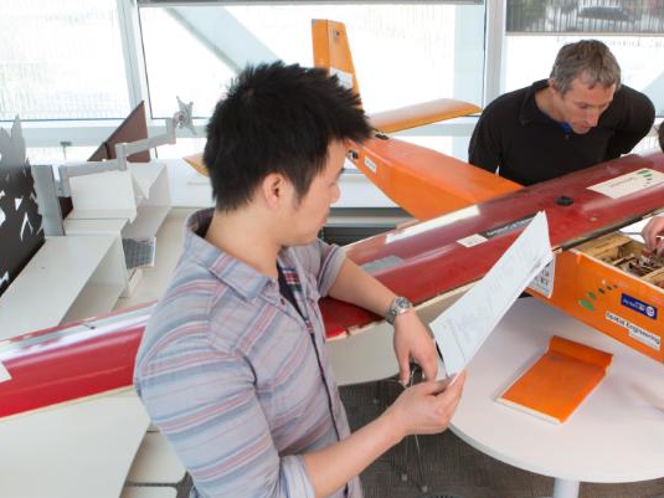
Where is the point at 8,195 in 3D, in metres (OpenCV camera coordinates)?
(-1.01, -0.17, 2.56)

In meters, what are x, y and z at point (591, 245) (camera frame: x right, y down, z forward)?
(0.79, -0.01, 2.29)

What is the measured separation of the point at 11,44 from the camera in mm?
4460

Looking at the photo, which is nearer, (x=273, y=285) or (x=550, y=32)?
(x=273, y=285)

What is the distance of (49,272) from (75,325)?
68 centimetres

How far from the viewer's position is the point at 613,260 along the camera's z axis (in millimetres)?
2234

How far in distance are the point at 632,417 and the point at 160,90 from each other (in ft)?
11.0

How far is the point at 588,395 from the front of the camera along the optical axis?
215 cm

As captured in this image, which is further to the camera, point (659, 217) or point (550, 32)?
point (550, 32)

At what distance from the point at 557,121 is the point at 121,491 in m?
2.07

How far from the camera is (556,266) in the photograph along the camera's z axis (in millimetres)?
2213

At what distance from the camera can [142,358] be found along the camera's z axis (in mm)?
1181

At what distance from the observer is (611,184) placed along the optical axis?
9.04ft

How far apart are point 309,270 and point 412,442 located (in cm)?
183

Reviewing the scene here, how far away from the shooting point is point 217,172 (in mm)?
1204

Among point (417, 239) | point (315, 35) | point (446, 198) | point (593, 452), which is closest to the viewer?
point (593, 452)

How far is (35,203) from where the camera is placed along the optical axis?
278cm

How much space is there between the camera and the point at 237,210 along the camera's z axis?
123 centimetres

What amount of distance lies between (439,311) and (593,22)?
209cm

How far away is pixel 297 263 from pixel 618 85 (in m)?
1.94

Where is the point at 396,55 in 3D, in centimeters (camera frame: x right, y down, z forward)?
(37, -109, 439)

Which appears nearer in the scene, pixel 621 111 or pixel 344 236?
pixel 621 111

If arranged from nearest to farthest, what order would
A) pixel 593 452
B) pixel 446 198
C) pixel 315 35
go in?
pixel 593 452 → pixel 446 198 → pixel 315 35
